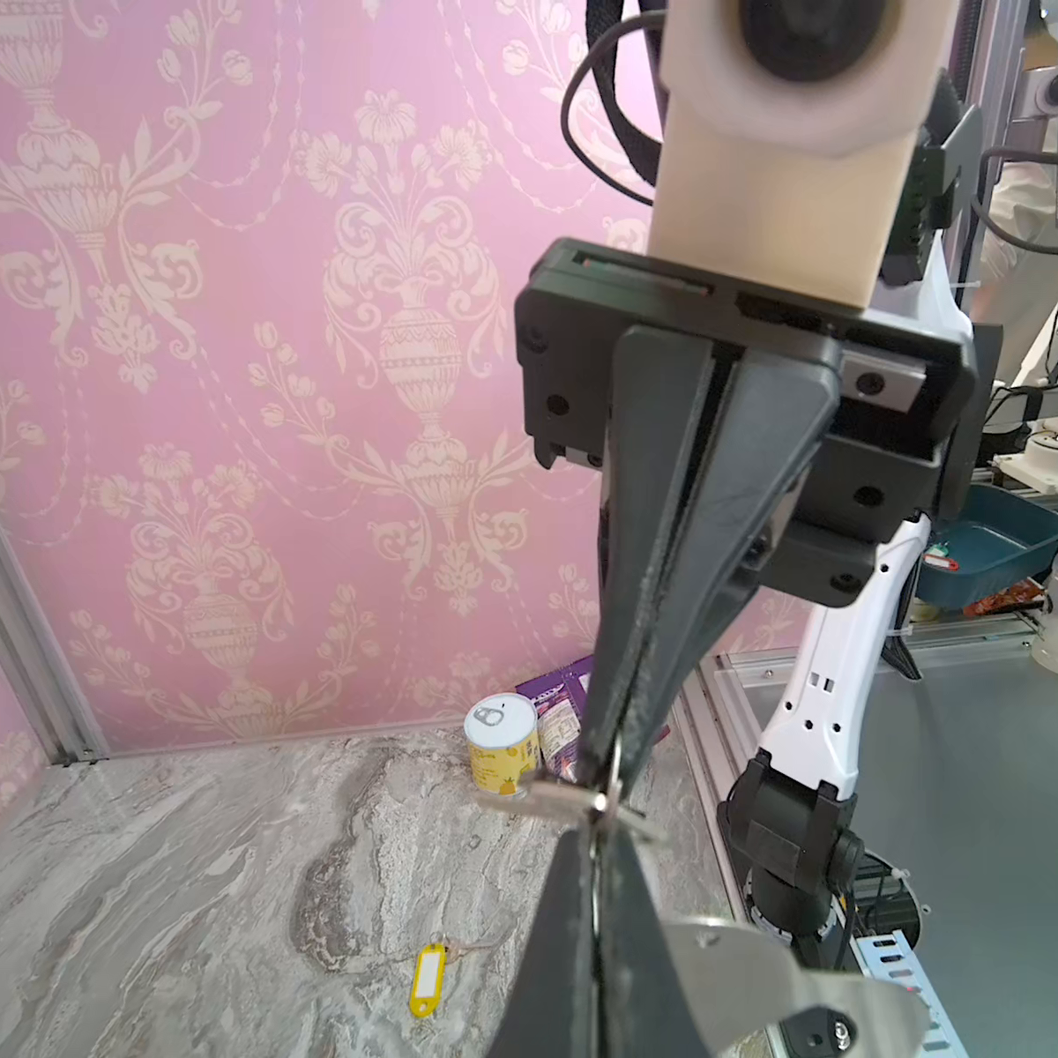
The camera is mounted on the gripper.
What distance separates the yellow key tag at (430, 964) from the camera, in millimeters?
469
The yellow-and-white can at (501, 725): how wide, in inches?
2.7
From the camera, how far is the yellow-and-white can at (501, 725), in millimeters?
611
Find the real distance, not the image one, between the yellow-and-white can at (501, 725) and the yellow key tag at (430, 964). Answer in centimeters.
19.6
